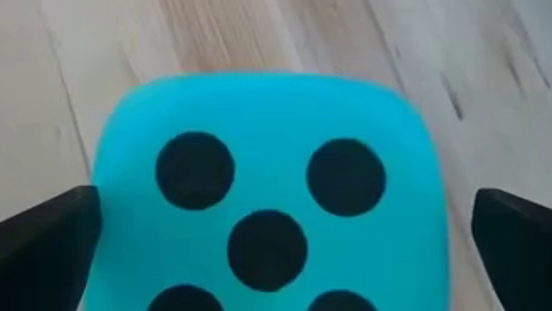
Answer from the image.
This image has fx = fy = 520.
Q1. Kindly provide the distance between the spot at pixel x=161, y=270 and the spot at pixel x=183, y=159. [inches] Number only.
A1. 0.9

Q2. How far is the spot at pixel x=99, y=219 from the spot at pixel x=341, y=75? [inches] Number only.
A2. 4.7

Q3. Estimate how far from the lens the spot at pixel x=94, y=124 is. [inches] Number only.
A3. 7.4

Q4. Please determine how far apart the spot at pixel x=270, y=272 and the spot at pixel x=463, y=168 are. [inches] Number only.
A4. 4.6

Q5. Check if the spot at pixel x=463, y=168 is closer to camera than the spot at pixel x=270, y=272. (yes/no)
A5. No.

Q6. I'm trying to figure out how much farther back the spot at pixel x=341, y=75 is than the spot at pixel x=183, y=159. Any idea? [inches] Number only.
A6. 3.5

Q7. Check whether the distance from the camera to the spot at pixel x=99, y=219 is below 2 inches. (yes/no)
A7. No.

